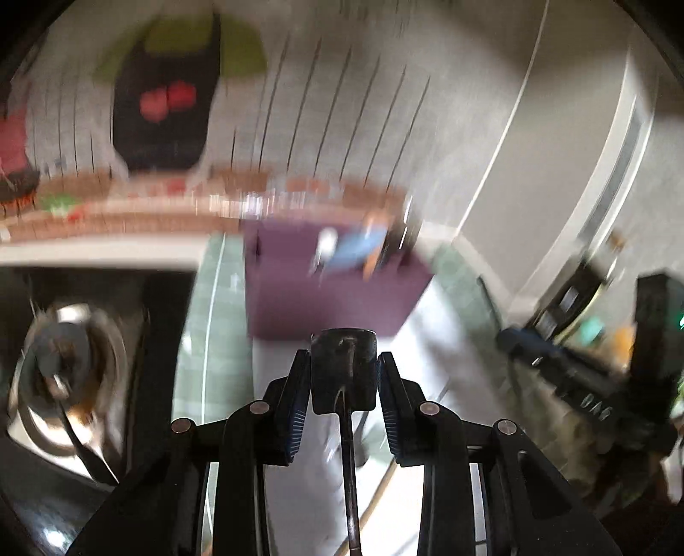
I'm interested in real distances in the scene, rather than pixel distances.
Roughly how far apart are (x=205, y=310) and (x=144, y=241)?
190mm

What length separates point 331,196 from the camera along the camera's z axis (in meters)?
0.385

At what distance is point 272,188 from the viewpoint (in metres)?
0.353

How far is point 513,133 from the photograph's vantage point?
0.329 meters

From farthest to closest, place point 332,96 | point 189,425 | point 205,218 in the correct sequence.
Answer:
point 205,218 → point 332,96 → point 189,425

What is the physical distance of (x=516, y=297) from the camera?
360 millimetres

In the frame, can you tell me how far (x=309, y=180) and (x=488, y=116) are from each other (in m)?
0.322

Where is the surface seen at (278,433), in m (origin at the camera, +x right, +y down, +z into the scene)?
(-0.019, 0.043, 0.068)

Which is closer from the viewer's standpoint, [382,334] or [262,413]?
[262,413]

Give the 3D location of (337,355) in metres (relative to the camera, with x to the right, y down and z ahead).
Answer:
(-0.002, 0.027, 0.106)

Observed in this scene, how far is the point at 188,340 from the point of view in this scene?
0.781ft

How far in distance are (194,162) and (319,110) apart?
18.4cm

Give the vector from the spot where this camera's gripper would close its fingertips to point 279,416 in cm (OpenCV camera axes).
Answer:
(-2.0, 0.5, -5.6)

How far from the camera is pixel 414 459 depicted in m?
0.067

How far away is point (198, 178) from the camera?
310 millimetres

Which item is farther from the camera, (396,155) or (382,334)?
(396,155)

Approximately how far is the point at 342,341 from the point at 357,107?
32.3 cm

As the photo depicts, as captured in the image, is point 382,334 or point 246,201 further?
point 246,201

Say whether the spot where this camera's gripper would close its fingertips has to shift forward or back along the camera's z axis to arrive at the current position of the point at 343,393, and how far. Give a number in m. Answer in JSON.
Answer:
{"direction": "back", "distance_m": 0.029}

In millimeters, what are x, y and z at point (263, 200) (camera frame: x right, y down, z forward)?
(-117, -131, 360)

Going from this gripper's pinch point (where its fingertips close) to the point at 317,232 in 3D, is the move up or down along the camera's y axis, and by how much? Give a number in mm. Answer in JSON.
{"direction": "up", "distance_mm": 94}

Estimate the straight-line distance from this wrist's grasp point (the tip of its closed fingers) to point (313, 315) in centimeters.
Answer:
11.8

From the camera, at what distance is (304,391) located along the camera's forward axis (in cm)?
9.7

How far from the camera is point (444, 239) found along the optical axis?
1.580ft

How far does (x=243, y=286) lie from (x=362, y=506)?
280mm

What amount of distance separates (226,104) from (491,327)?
0.505 metres

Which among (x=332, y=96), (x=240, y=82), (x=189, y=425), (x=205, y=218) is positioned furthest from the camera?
(x=205, y=218)
